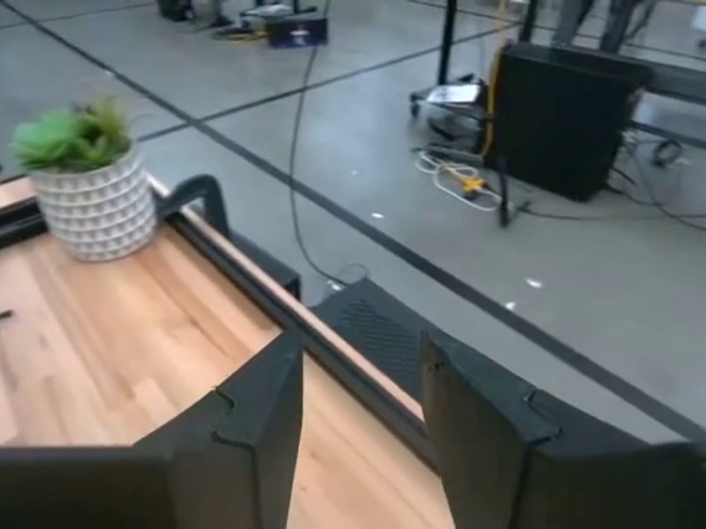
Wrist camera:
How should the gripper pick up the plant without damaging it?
Grip it gently by the sides of the pot, keep it upright, and avoid squeezing the leaves.

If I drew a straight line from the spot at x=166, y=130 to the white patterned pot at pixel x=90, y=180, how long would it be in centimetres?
264.2

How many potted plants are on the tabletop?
There is one potted plant on the tabletop.

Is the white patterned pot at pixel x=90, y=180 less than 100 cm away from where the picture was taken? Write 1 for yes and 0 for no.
1

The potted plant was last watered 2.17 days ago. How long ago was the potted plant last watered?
The potted plant was last watered 2.17 days ago.

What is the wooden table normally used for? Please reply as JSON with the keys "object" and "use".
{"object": "wooden table", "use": "providing a flat surface to work on or place things on"}

